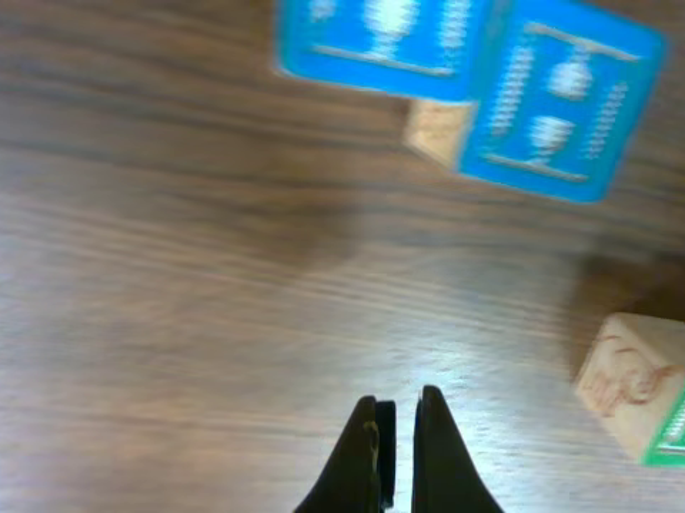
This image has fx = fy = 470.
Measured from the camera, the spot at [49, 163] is 3.9 inches away.
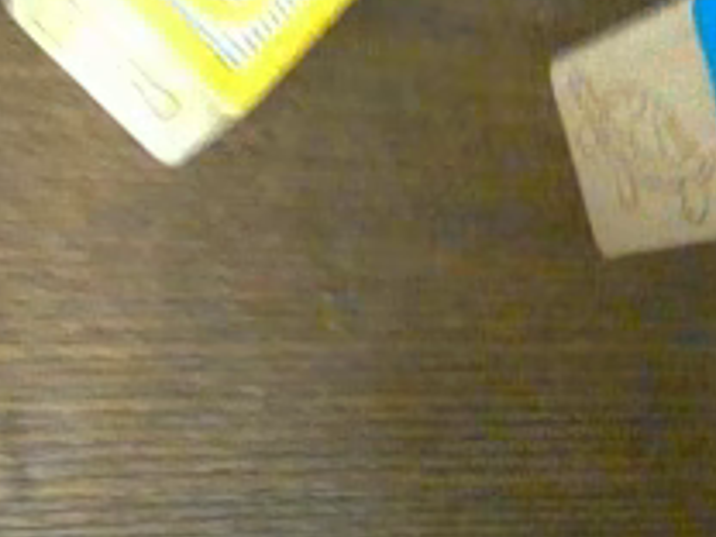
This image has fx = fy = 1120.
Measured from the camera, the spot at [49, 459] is 5.5 inches away.
